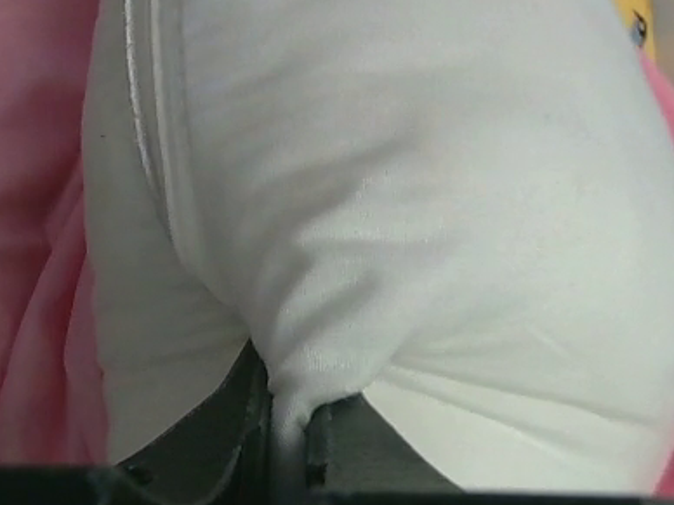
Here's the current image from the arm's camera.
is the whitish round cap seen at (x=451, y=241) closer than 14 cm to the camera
Whitish round cap not found

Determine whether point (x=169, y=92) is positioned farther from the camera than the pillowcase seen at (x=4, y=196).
No

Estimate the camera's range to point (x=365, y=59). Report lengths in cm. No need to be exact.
14

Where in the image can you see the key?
No key visible

